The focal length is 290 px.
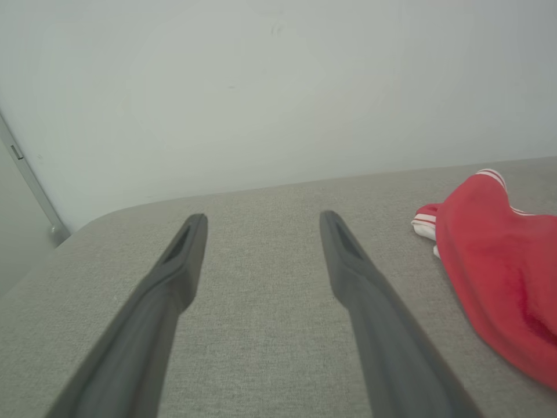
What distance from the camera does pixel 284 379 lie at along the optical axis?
0.20 m

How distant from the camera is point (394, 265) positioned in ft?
0.91

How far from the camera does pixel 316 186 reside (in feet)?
1.54

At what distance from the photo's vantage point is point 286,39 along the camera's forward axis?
549 millimetres

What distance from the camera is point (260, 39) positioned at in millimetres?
551

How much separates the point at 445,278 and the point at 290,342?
14.9 centimetres

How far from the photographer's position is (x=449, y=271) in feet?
0.79

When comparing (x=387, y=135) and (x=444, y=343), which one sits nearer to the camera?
(x=444, y=343)

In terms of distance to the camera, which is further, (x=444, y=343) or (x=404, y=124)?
(x=404, y=124)

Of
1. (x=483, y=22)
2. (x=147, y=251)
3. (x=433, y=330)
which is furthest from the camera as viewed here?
(x=483, y=22)

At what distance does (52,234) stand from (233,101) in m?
0.62

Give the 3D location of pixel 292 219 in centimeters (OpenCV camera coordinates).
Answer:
(1.8, 1.3, 37.8)

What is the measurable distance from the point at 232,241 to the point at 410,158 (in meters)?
0.50

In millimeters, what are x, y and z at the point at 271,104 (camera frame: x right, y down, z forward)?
(-15, -229, 611)

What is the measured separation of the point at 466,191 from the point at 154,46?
0.61m

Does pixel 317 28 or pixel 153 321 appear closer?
pixel 153 321

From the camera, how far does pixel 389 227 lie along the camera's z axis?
329 mm

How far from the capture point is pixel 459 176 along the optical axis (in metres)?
0.42

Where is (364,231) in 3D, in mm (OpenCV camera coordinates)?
(99, 25, 329)

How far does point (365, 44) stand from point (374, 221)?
40.2 centimetres

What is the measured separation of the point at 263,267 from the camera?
0.989 feet

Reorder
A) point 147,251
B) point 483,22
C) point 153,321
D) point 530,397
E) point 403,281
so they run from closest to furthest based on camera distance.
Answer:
1. point 153,321
2. point 530,397
3. point 403,281
4. point 147,251
5. point 483,22

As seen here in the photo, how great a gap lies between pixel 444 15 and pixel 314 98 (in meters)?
0.29
